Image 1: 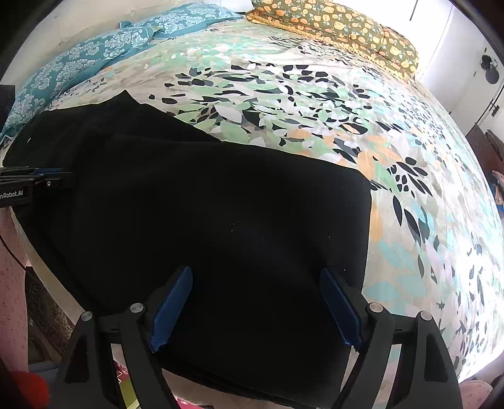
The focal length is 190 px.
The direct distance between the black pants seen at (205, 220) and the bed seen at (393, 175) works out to nine inches.
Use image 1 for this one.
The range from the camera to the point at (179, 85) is eleven inches.
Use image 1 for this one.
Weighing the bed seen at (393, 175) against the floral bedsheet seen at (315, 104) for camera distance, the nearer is the bed.
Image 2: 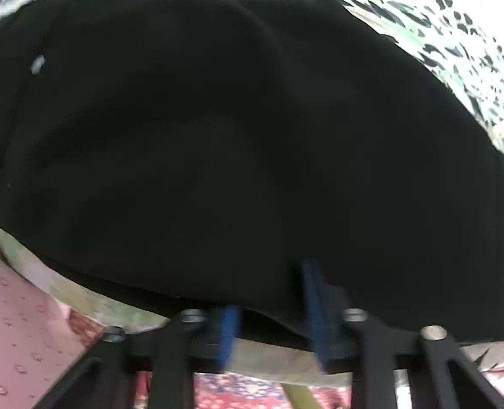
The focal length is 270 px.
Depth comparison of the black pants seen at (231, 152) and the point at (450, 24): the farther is the point at (450, 24).
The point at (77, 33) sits five inches from the camera.
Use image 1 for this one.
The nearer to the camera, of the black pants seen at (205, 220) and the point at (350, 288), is the point at (350, 288).
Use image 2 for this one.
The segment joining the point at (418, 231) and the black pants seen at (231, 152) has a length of five inches.
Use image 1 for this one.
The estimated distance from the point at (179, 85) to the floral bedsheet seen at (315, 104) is nine inches.
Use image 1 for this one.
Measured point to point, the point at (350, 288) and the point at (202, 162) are five inches apart.
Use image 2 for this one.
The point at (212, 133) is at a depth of five inches.
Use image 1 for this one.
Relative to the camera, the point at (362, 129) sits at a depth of ten inches.
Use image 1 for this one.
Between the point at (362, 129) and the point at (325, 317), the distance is eleven inches.
